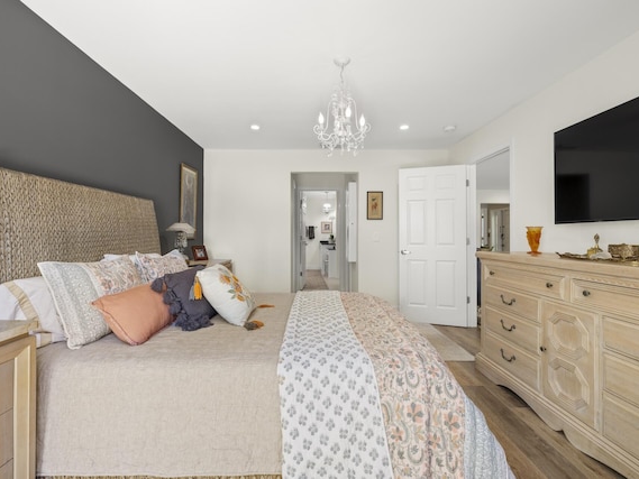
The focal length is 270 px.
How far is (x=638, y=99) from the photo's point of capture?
1606 millimetres

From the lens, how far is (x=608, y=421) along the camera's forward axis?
55.2 inches

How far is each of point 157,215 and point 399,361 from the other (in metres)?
2.74

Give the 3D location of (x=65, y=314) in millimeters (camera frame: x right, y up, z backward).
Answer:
(-1133, -335, -1178)

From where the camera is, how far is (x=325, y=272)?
8361 mm

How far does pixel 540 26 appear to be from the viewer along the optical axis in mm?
1694

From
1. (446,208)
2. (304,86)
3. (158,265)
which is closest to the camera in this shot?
(158,265)

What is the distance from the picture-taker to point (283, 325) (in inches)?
59.2

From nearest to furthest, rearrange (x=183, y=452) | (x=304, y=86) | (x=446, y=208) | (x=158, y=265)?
(x=183, y=452) → (x=158, y=265) → (x=304, y=86) → (x=446, y=208)

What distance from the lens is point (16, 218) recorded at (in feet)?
4.38

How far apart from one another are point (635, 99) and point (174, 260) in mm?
3057

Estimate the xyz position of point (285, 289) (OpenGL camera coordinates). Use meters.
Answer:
(-0.52, -0.76, -4.09)

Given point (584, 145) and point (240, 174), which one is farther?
point (240, 174)

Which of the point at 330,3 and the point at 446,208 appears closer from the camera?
the point at 330,3

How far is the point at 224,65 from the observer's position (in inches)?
79.7

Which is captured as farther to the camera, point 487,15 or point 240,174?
point 240,174

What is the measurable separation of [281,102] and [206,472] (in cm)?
272

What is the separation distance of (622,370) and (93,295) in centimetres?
257

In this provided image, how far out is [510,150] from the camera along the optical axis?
2854mm

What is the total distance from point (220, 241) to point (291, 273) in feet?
3.83

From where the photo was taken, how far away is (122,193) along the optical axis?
227 cm

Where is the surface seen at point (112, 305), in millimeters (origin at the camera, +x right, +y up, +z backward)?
(-952, -305, -1223)

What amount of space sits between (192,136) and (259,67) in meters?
1.87
